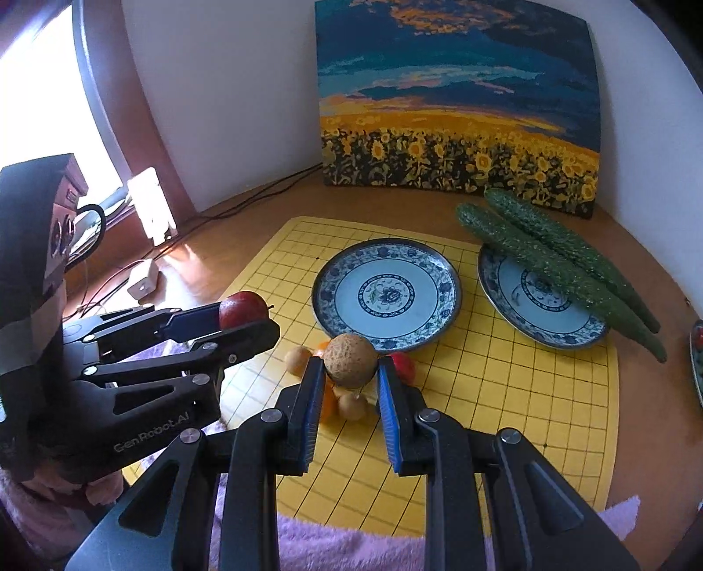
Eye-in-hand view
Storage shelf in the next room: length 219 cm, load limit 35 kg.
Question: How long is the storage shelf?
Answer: The storage shelf is 219 cm long.

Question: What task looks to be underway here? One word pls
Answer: Sorting

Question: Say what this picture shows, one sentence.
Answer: A wrist-cam style view of two black grippers holding round produce-like items above a yellow gridded mat with patterned plates and cucumbers.

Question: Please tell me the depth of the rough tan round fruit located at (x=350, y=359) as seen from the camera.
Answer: 10.9 centimetres.

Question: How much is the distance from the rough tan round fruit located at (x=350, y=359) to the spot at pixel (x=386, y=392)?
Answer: 2.3 centimetres.

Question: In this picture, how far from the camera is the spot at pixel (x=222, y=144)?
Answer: 43.6 centimetres.

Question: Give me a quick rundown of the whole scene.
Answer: Two black grippers are working over a yellow grid mat on a brown table, each holding a round item, one tan and one dark red. Blue-patterned plates sit on the mat, with two long green cucumbers lying across the right one. A sunflower field painting leans against the wall at the back, and there's a bright window on the left.

